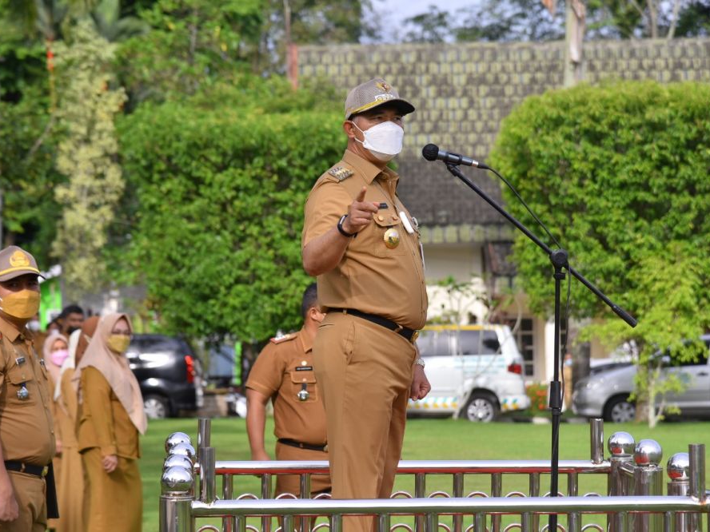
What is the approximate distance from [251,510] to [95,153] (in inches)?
1413

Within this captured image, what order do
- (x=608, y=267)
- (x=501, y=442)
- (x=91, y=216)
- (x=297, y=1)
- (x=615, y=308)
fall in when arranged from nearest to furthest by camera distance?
(x=615, y=308), (x=501, y=442), (x=608, y=267), (x=91, y=216), (x=297, y=1)

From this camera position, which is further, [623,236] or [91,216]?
[91,216]

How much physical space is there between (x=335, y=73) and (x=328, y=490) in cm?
2759

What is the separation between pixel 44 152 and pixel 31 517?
19573mm

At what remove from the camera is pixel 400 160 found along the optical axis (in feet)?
108

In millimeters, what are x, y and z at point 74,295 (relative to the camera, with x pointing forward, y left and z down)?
(40458, 8109, 844)

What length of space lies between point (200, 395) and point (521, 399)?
873 cm

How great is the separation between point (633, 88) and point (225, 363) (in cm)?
2300

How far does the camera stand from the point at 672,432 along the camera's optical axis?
74.0 feet

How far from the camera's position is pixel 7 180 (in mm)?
22191

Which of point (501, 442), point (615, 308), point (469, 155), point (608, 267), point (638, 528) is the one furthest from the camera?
point (469, 155)

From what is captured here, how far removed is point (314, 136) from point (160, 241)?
3.85 m

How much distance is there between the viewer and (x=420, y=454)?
61.4 ft

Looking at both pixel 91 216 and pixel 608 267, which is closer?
pixel 608 267

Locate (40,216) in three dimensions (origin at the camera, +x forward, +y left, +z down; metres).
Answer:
(40.93, 9.21, -1.44)

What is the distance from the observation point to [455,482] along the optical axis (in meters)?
6.23

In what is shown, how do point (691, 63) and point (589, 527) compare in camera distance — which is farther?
point (691, 63)

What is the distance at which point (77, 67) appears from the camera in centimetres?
3911

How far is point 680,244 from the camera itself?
24948mm

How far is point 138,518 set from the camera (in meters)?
10.0

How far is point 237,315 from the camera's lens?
27.8 m

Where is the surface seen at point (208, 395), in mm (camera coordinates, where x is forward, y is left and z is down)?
(34524, 3625, 3210)
